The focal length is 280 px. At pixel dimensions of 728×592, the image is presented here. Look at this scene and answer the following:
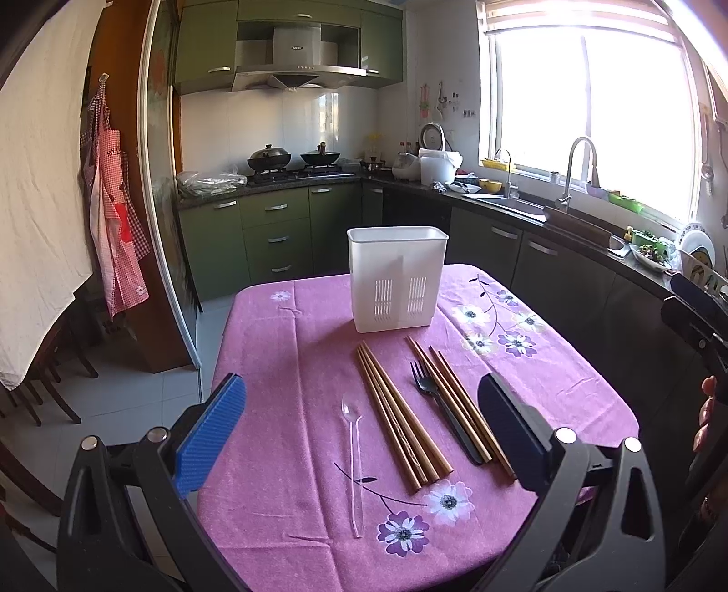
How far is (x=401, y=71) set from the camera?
170.5 centimetres

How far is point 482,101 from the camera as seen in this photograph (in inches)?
53.18

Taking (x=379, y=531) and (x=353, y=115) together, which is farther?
(x=353, y=115)

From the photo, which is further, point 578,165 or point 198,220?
point 198,220

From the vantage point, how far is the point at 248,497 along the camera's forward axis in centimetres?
21.1

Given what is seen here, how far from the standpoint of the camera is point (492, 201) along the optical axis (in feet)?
4.178

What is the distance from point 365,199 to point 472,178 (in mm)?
777

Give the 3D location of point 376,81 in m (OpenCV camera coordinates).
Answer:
(0.131, -1.783, 1.788)

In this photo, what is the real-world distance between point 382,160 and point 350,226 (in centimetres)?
65.4

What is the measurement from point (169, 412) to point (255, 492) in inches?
47.03

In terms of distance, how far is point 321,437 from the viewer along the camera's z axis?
0.935 ft

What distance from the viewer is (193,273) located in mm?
1620

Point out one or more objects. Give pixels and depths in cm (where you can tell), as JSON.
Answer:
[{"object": "black fork", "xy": [453, 422], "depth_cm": 29.4}, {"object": "white slotted utensil holder", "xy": [396, 278], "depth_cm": 40.4}, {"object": "clear plastic spoon", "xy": [354, 460]}, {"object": "purple flowered tablecloth", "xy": [291, 364], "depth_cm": 38.6}]

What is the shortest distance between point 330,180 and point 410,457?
71.46 inches

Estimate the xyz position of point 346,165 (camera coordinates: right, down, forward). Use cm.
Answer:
(-12.3, -113.4, 219.6)

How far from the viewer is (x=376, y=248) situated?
0.374 metres

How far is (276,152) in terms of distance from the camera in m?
1.675

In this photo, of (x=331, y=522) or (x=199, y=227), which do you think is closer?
(x=331, y=522)
